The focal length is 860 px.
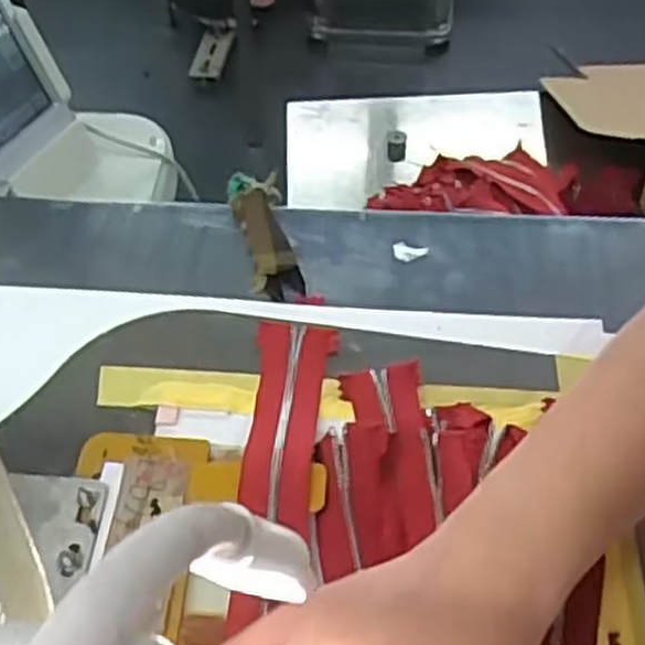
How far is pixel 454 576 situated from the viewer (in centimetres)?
30.1

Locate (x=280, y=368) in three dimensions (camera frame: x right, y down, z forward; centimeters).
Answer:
(-2.1, 2.3, 43.5)

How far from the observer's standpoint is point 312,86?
253.5 centimetres

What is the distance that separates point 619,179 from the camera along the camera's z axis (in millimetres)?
922

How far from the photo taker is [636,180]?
0.925 meters

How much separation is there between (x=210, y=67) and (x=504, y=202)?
5.730ft

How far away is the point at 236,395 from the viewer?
43.2cm

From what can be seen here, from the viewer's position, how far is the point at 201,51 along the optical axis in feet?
7.967

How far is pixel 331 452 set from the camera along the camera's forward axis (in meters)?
0.394

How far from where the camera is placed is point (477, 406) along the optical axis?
42.5cm

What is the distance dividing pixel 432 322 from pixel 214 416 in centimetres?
12.8

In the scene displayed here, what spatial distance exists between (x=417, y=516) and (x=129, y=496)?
0.427 ft

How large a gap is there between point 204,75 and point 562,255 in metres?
2.009

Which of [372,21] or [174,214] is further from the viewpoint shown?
[372,21]

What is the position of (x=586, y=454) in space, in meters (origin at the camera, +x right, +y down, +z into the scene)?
(0.102, 0.051, 0.338)

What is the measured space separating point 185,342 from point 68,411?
72mm

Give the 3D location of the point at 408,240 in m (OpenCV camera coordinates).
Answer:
(0.050, -0.047, 0.503)

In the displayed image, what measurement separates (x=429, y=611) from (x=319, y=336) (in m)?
0.191

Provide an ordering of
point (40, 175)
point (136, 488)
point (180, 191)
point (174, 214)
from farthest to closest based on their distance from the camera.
point (180, 191) → point (40, 175) → point (174, 214) → point (136, 488)

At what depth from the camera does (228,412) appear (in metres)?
0.425

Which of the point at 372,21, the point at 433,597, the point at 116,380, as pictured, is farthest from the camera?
the point at 372,21

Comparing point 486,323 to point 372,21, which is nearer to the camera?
point 486,323

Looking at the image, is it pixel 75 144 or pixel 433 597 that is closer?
pixel 433 597
